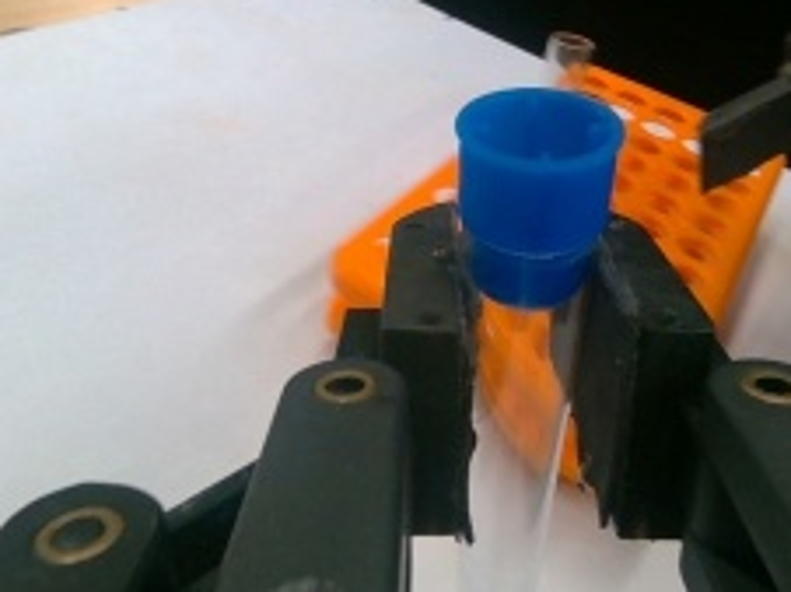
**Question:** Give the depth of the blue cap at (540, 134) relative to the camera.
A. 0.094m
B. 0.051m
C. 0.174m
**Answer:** A

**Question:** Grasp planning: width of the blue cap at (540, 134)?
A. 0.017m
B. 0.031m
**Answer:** A

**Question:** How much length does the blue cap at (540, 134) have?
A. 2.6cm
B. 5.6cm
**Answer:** A

